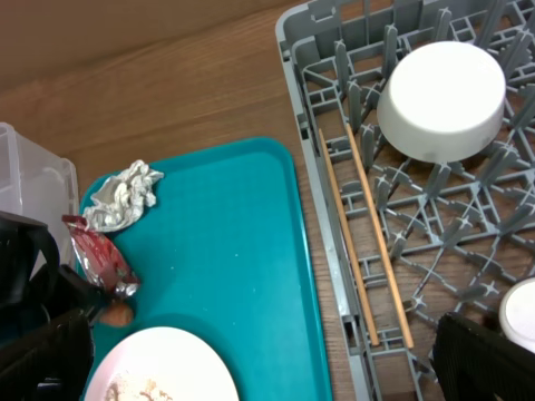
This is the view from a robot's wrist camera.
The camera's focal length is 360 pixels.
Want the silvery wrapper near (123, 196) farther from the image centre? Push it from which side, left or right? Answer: right
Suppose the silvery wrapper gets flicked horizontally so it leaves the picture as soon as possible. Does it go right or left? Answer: left
